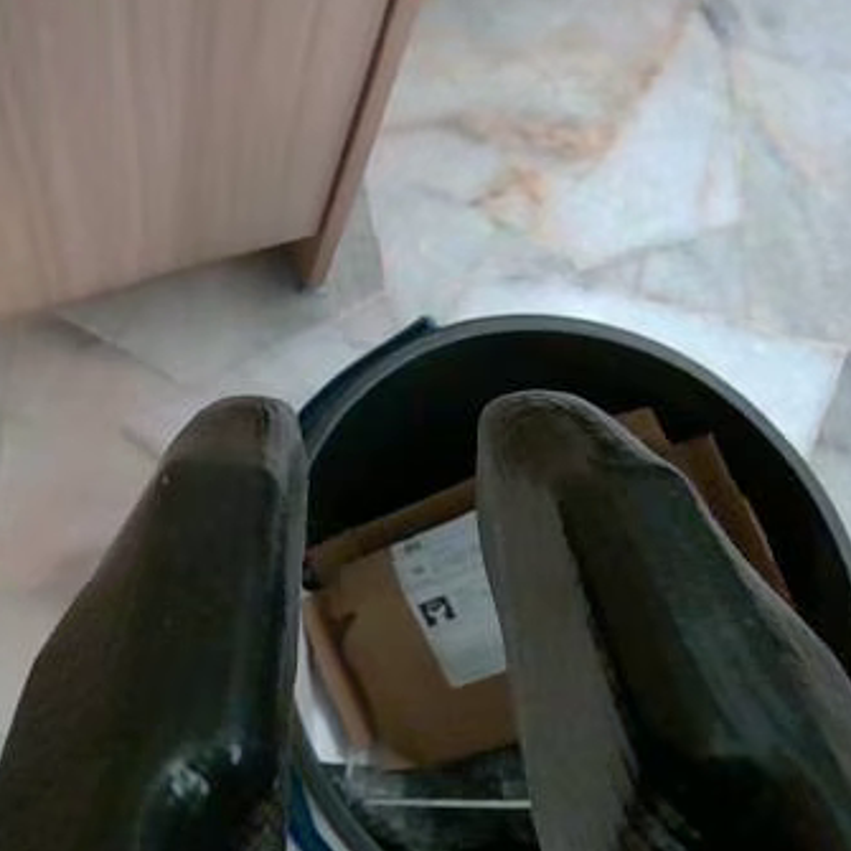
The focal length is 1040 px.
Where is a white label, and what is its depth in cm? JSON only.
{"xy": [440, 572], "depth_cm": 60.2}
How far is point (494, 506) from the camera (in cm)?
9.6
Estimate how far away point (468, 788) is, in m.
0.61
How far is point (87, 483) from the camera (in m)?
0.73
